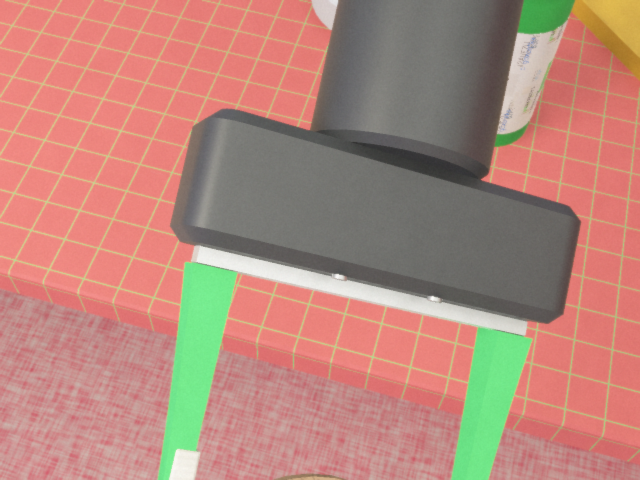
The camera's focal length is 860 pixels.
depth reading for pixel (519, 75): 56.0 cm
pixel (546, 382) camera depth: 52.8 cm
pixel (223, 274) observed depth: 26.5 cm
